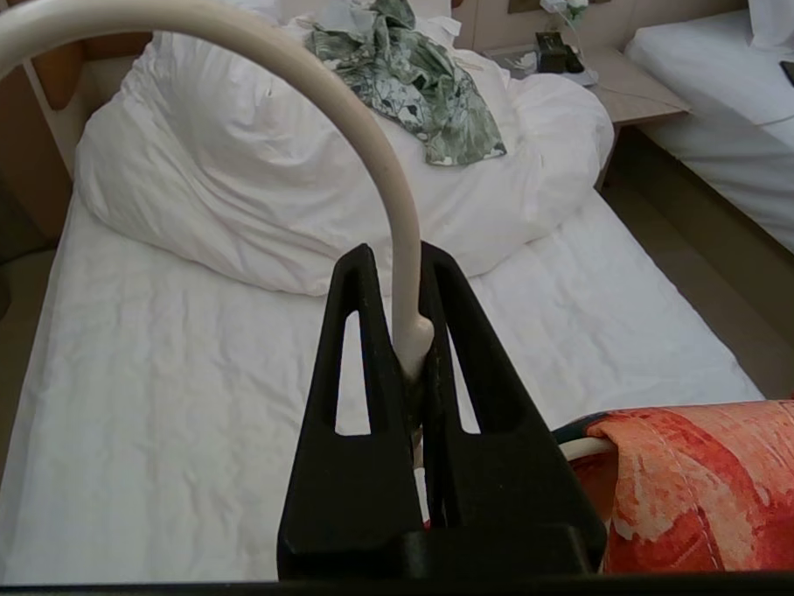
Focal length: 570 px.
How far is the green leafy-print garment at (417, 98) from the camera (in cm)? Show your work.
Actual size: about 36.4 cm
Edges: (342, 2), (470, 164)
Size in pixels = sqrt((470 - 342)^2 + (164 - 2)^2) = 206 px
Depth = focal length * actual size / size in pixels = 570 * 36.4 / 206 = 100.7 cm
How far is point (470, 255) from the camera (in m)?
1.050
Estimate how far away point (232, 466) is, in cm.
84.5
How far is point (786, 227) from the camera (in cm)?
145.3
